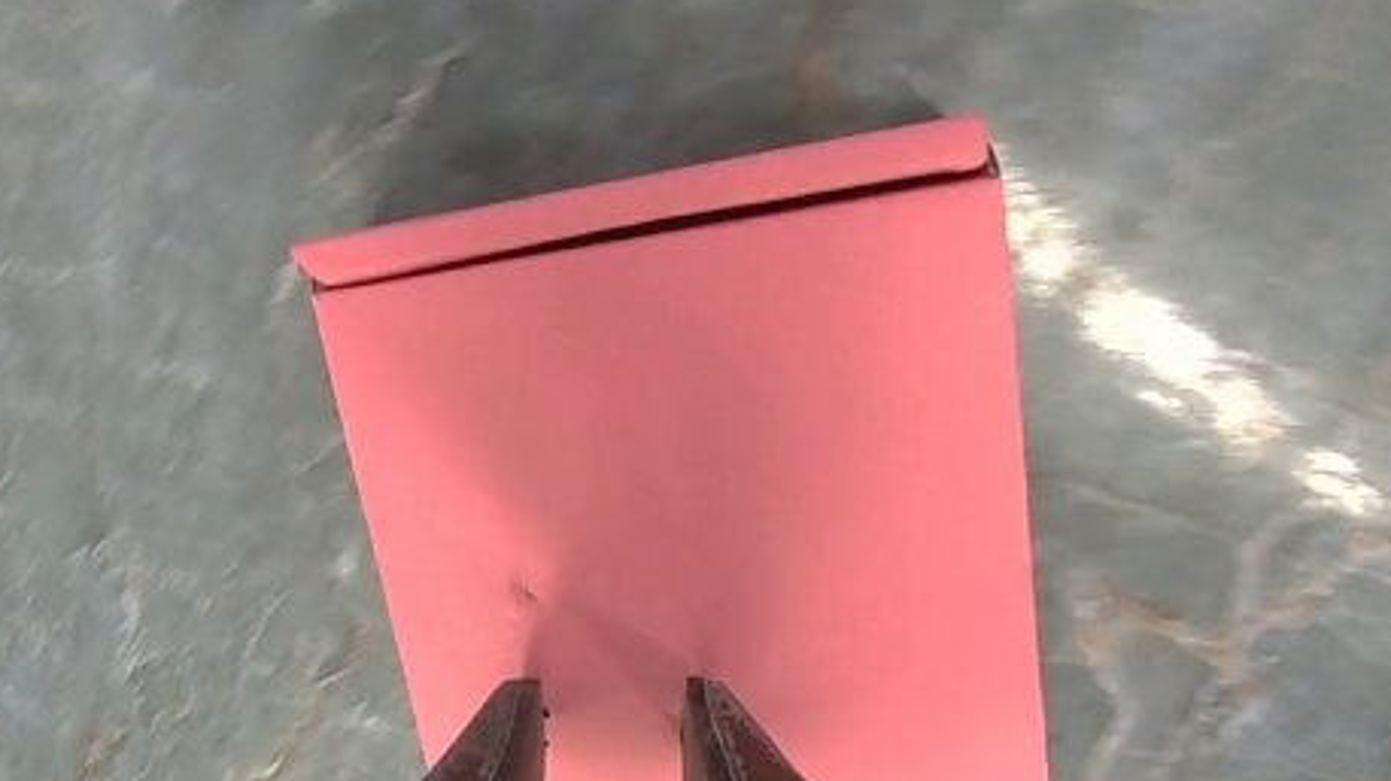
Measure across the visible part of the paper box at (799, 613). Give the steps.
Physical span ≈ 8.0 cm
Edges: (412, 688), (1029, 570)
Apparent span = √((1029 − 412)² + (688 − 570)²) = 628 px
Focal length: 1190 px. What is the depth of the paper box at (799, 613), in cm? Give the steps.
Distance from the camera = focal length × physical span ÷ apparent span = 1190 × 8.0 ÷ 628 = 15.2 cm
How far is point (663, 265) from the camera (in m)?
0.133
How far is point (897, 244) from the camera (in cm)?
13.0
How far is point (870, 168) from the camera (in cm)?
12.9
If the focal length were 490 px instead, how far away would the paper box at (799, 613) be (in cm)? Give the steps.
Distance from the camera = focal length × physical span ÷ apparent span = 490 × 8.0 ÷ 628 = 6.2 cm
